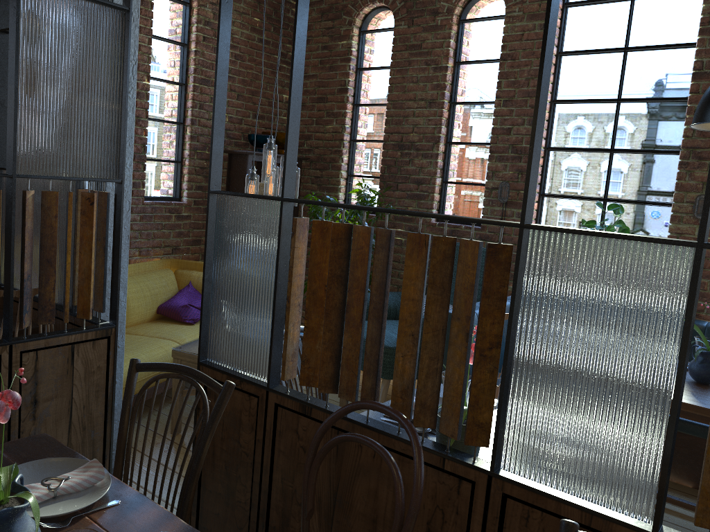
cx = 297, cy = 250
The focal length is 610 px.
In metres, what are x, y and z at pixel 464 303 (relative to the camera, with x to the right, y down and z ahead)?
(0.41, 0.13, 1.50)

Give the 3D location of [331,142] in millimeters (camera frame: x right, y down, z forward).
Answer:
(307, -961, 5434)

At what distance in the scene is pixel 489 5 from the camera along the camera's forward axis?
462 centimetres

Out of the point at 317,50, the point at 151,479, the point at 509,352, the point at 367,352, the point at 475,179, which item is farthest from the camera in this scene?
the point at 317,50

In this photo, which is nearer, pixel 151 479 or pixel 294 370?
pixel 294 370

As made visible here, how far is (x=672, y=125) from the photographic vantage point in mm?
4013

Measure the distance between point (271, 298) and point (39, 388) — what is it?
1025 millimetres

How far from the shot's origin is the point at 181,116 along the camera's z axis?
496cm

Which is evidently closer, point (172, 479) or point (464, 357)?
point (464, 357)

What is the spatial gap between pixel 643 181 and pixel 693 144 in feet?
1.55

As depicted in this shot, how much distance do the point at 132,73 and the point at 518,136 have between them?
2860 millimetres

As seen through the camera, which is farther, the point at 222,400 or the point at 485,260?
the point at 222,400

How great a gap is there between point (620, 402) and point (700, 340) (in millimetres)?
2089

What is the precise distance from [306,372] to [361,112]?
393cm

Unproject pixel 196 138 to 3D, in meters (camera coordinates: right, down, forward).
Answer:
(-0.82, -0.91, 4.98)

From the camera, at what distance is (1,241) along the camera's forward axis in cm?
311

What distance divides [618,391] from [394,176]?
152 inches

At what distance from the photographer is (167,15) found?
15.6 ft

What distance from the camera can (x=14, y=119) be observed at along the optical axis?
2083 mm

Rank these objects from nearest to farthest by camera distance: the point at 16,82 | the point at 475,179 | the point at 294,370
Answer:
the point at 294,370
the point at 16,82
the point at 475,179

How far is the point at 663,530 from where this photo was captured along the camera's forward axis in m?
1.25

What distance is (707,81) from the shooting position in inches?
143

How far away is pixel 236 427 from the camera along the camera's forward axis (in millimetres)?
2026
